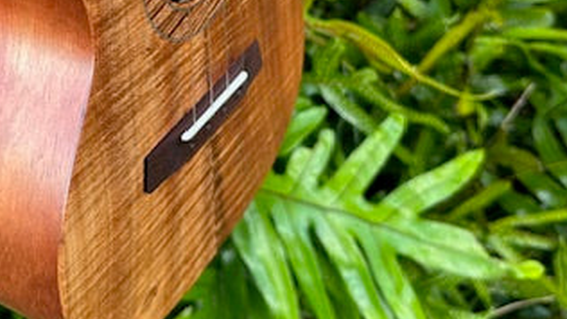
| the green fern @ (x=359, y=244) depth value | 69.0 centimetres |
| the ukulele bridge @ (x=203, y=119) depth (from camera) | 56.2 centimetres |
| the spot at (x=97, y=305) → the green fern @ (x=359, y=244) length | 22.0 centimetres |
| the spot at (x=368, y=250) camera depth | 67.1 centimetres |
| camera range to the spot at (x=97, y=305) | 51.6 centimetres |
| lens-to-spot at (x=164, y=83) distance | 53.1 centimetres |
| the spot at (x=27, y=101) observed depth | 49.7 centimetres |
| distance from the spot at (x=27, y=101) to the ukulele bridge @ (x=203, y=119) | 9.9 centimetres |
